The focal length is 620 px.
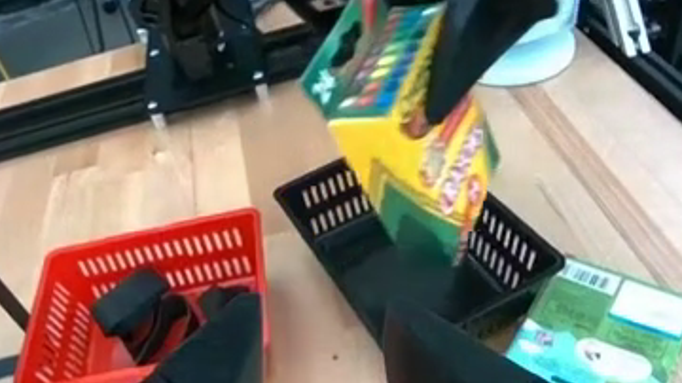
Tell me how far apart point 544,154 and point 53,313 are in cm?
36.7

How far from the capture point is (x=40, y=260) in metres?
0.47

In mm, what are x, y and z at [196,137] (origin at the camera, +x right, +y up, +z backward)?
(-137, 51, -565)

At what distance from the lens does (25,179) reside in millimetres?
560

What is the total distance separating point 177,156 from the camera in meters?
0.55

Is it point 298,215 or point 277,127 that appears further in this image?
point 277,127

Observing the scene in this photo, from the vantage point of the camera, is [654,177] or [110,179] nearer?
[654,177]

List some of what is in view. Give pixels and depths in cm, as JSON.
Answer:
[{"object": "crayon box", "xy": [400, 105], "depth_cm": 24.3}, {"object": "red basket", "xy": [146, 319], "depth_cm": 37.3}, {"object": "black basket", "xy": [385, 279], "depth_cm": 41.5}]

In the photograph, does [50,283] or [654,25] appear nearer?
[50,283]

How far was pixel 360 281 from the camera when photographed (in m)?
0.42

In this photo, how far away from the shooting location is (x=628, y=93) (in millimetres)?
520

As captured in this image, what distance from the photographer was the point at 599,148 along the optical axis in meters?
0.48

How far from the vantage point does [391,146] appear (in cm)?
24.8

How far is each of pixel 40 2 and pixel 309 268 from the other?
10.129ft

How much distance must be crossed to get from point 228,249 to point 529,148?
0.24m

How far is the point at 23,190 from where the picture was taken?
1.797ft

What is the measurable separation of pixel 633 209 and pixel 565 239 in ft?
0.17

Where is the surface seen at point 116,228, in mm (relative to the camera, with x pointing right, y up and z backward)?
(-187, -30, -489)
